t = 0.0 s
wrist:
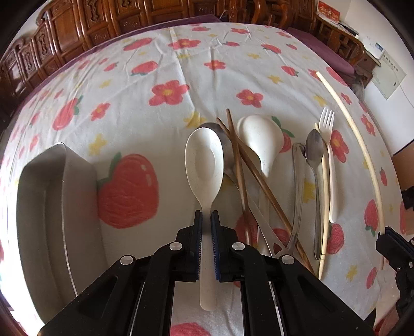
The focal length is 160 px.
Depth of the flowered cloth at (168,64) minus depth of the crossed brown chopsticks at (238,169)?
Approximately 3.1 in
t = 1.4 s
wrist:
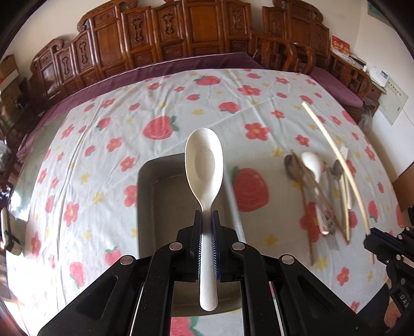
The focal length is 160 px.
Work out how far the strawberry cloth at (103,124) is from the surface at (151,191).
Approximately 11.4 in
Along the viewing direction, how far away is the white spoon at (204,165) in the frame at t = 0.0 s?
Approximately 5.7 in
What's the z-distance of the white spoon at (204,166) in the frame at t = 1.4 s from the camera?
Approximately 5.5 in
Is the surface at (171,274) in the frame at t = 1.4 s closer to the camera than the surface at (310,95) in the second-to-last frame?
Yes
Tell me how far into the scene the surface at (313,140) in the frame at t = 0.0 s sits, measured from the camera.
Approximately 5.8 in
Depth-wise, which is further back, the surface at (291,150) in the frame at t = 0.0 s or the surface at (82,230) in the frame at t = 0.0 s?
The surface at (291,150) in the frame at t = 0.0 s
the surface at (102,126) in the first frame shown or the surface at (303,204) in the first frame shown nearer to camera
The surface at (303,204) in the first frame shown
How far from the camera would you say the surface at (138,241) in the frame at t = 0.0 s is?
Approximately 5.0 in
